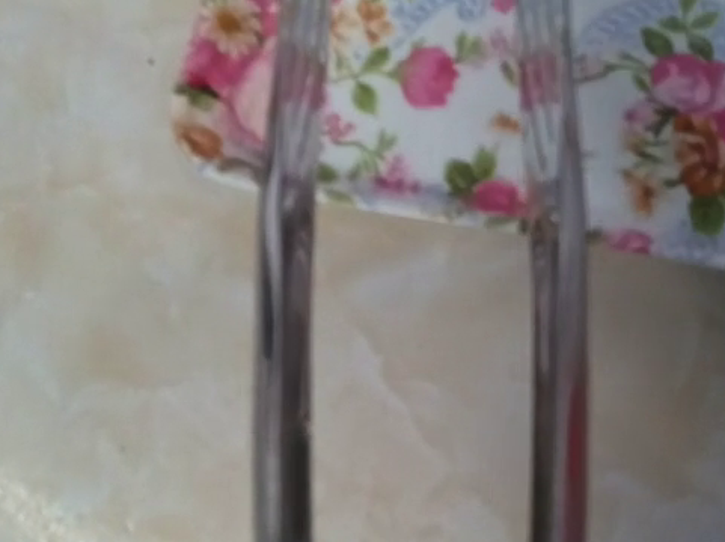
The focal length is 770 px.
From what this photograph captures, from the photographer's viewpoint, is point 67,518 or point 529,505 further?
point 67,518

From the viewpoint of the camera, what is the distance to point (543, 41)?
17.0 cm

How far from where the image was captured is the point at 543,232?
0.532 feet

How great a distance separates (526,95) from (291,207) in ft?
0.198

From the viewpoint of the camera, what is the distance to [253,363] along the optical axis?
0.176 metres

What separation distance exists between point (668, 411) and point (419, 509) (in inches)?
2.19

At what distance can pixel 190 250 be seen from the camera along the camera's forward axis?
0.614ft

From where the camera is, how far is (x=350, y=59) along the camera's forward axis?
7.21 inches

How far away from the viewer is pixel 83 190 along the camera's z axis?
0.201m

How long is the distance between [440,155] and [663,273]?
55 millimetres

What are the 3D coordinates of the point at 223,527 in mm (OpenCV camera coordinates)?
(-32, 58, 169)

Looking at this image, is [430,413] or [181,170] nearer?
[430,413]

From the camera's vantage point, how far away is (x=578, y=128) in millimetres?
163

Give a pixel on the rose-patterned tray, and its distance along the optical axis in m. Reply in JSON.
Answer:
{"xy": [712, 70], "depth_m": 0.157}

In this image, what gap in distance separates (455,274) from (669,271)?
46 mm

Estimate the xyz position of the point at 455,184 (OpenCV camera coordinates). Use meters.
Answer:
(0.021, -0.019, 0.169)

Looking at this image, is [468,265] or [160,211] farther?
[160,211]

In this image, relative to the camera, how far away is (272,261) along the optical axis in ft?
0.592
